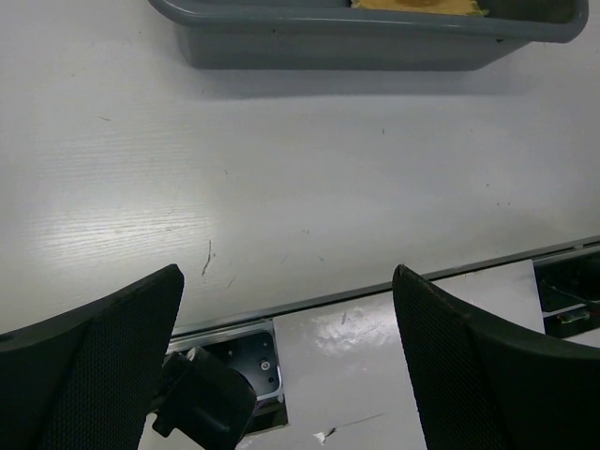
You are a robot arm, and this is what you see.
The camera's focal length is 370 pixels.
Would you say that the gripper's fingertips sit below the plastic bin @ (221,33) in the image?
Yes.
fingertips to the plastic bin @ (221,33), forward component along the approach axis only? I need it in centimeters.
28 centimetres more.
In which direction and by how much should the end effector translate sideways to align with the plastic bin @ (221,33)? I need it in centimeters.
It's 7 centimetres to the left.
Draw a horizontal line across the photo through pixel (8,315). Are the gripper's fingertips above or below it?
In the photo, the gripper's fingertips are above pixel (8,315).
